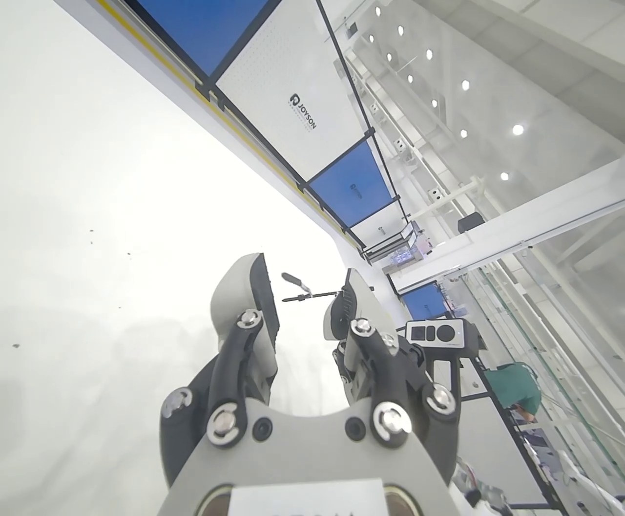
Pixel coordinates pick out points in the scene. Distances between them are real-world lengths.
Measure the straight-line distance from the point at x=107, y=379 to the point at x=314, y=107. Roughly is fine.
Answer:
~2.3 m
Measure the straight-line distance from the point at x=511, y=226 to the point at x=544, y=85. Roughly is fine.
Answer:
~1.9 m
Measure the straight-line distance from the point at x=388, y=157 to the point at x=142, y=318. Roughly is fine.
Answer:
~6.0 m
